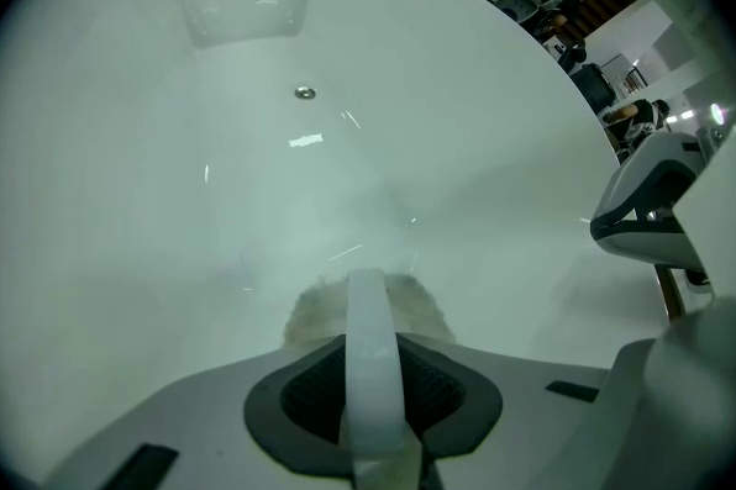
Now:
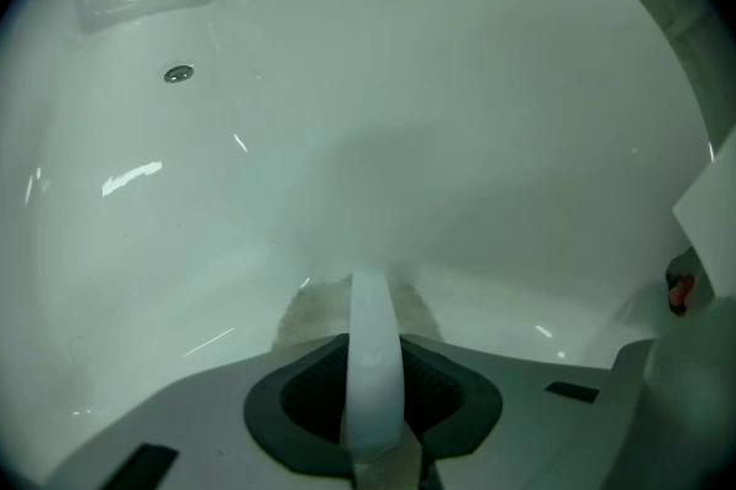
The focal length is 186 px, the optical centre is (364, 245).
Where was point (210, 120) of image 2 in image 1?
[343, 129]
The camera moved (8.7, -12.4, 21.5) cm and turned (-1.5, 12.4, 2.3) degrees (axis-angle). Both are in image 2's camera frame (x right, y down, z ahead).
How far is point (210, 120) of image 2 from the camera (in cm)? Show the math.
Same point in image 1: (343, 129)
Lens distortion: too large to triangulate
Depth by eye ~ 22.5 cm
